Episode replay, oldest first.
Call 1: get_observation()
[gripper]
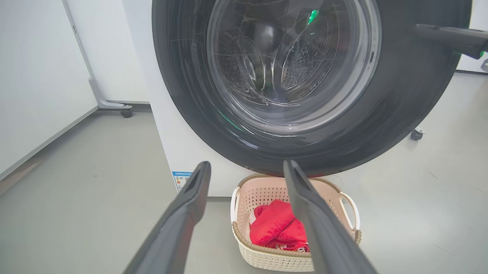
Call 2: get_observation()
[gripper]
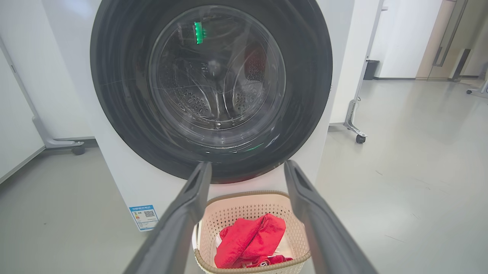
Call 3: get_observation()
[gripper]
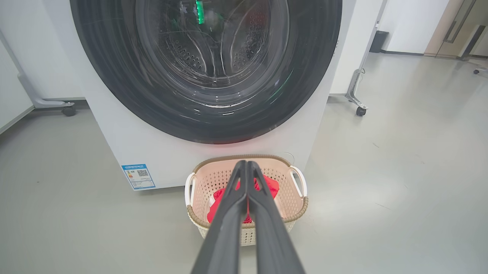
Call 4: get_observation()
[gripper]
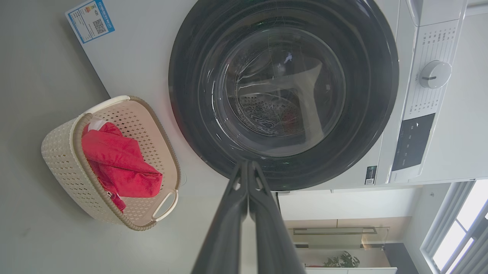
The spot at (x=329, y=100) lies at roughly 42 cm from the camera.
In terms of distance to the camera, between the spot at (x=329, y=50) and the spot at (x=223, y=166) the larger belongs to the spot at (x=223, y=166).
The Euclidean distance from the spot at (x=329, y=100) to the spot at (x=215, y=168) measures 32 cm.
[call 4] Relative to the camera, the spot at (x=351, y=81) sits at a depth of 37 cm.
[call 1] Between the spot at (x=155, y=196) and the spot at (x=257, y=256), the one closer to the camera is the spot at (x=257, y=256).
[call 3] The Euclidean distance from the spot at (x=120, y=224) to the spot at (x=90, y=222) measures 7 cm.
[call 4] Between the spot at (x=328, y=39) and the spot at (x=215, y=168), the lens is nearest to the spot at (x=328, y=39).
